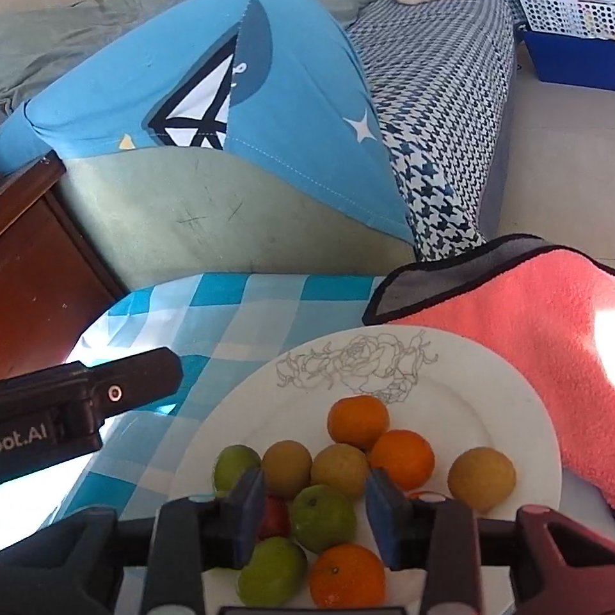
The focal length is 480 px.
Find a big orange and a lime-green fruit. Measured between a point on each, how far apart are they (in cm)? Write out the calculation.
Big orange: pixel (347, 575), depth ~ 17.5 cm
Lime-green fruit: pixel (322, 517), depth ~ 19.6 cm
Gap across the image ~ 2.1 cm
Depth gap = 19.6 - 17.5 = 2.1 cm
Total distance = sqrt(gap across the image**2 + depth gap**2) = sqrt(2.1**2 + 2.1**2) = 3.0 cm
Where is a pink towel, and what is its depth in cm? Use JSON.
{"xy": [535, 309], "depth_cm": 24.4}
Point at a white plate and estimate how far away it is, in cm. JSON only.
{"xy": [443, 387], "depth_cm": 25.0}
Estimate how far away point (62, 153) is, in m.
0.377
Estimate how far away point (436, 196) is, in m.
0.403
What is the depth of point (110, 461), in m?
0.315
